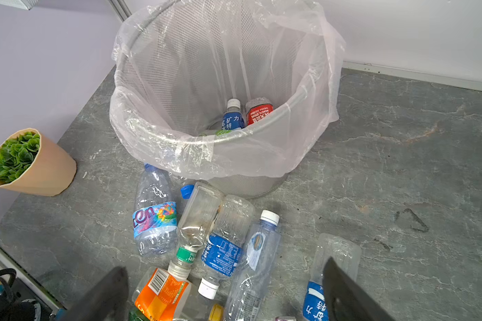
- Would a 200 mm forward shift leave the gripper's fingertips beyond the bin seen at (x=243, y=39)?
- No
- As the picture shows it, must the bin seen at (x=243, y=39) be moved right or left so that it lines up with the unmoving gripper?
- Left
